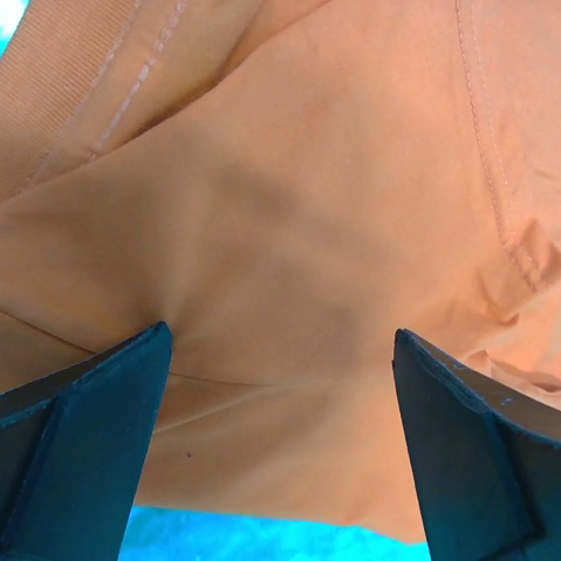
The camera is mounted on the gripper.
How far are the fingers' ends from the orange cloth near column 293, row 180 in inches? Roughly is fine.

Approximately 2 in

